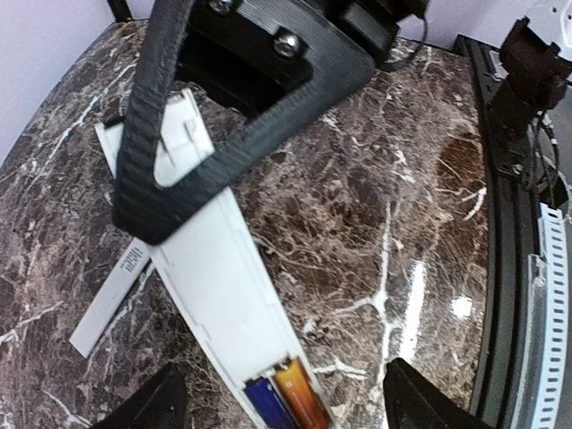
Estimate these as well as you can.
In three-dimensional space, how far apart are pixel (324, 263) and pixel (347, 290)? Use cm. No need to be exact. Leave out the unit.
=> 3
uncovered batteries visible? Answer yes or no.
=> Yes.
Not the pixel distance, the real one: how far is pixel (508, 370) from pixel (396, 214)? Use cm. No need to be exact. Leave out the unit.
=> 20
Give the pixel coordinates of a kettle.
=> No kettle in view.
